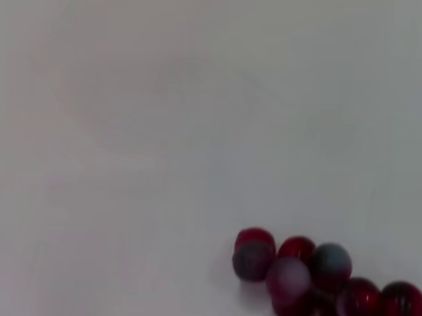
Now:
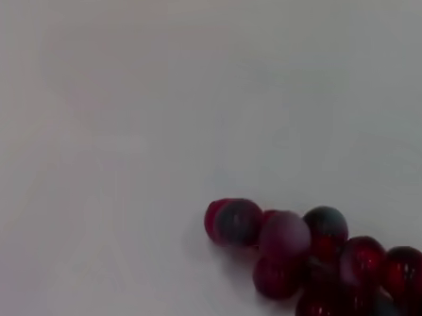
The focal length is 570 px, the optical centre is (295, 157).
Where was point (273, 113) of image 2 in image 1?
[305, 155]
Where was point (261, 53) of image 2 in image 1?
[293, 99]
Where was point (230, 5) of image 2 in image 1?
[265, 55]
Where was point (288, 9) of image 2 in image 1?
[317, 58]
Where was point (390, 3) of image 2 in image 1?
[411, 51]
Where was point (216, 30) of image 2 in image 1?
[252, 79]
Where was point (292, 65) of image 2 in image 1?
[321, 110]
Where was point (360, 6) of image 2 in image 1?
[383, 54]
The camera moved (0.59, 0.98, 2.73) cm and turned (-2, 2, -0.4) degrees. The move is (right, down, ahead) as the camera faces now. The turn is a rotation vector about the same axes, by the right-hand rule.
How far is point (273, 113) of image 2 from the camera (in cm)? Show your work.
In image 1: (305, 155)
Lens distortion: small
Without the rotation = (305, 155) rotated by (2, -2, 0.4) degrees = (285, 135)
Shift in y = 135 − 113 = 22 px
Pixels from centre = 135 − 157 = -22 px
Depth = (focal length × move down − pixels from centre × move ahead) ÷ shift = (570 × 0.98 − (-22) × 2.73) ÷ 22 = (558.6 − (-60.06)) ÷ 22 = 618.66 ÷ 22 = 28.1 cm
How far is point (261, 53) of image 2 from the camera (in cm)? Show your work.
In image 1: (293, 99)
Lens distortion: small
Without the rotation = (293, 99) rotated by (2, -2, 0.4) degrees = (274, 79)
Shift in y = 79 − 53 = 26 px
Pixels from centre = 79 − 157 = -78 px
Depth = (focal length × move down − pixels from centre × move ahead) ÷ shift = (570 × 0.98 − (-78) × 2.73) ÷ 26 = (558.6 − (-212.94)) ÷ 26 = 771.54 ÷ 26 = 29.7 cm
